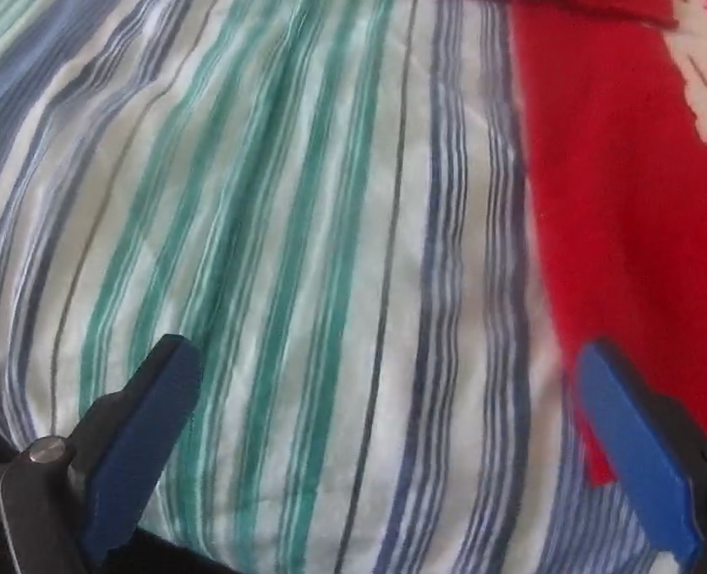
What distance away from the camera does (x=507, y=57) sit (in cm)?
25.6

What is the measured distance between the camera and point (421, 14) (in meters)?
0.266

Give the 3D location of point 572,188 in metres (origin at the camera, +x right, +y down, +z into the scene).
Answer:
(0.097, -0.041, 0.215)

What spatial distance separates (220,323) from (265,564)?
0.086 m

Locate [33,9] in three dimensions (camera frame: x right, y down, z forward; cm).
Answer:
(-20.8, -16.3, 25.1)

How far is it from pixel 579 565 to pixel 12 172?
27.9 cm

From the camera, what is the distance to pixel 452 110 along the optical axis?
23.2 cm

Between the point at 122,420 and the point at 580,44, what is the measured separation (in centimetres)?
30.4

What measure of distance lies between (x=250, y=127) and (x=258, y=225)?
0.050 metres

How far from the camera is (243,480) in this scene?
0.530 feet

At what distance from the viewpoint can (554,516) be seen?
0.162 meters

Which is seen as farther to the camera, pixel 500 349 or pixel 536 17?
pixel 536 17

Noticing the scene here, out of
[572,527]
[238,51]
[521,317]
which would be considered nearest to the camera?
[572,527]

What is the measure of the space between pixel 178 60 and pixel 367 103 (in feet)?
0.328

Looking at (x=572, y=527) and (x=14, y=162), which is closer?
(x=572, y=527)

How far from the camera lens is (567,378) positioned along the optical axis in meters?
0.180

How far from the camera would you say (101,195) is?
193mm

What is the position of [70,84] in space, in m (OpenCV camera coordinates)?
(-0.145, -0.095, 0.222)

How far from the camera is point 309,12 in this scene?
0.848 ft

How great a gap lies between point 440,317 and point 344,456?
2.37 inches

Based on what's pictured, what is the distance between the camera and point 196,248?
0.621ft

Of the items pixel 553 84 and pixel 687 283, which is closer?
pixel 687 283

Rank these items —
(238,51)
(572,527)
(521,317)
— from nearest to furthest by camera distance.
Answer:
(572,527), (521,317), (238,51)
